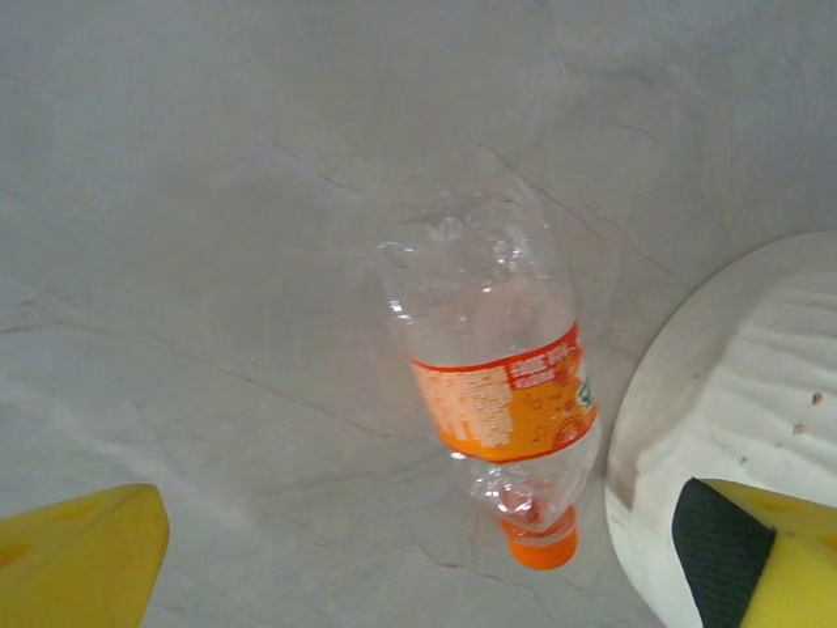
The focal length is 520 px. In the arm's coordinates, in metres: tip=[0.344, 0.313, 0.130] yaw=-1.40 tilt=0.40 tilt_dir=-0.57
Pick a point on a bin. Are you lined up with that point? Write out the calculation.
Bin: at (739, 373)
Where the gripper would land: (338, 361)
Gap right in the picture ≈ 0.134 m
Gap up in the picture ≈ -0.001 m
Picture right, in the arm's axes = (cos(yaw), sin(yaw)) = (cos(-1.40), sin(-1.40)) = (0.170, -0.985)
Picture up, in the arm's axes = (-sin(yaw), cos(yaw)) = (0.985, 0.170)
Move = gap right × picture right + gap up × picture up = 0.134 × (0.170, -0.985) + (-0.001) × (0.985, 0.170) = (0.022, -0.132) m
Target = tip + move = (0.344, 0.313) + (0.022, -0.132) = (0.366, 0.181) m
Distance to move = √(0.022² + (-0.132)²) = 0.134 m
Lined up (within 0.02 m)? 0.134 ≥ 0.02, so no
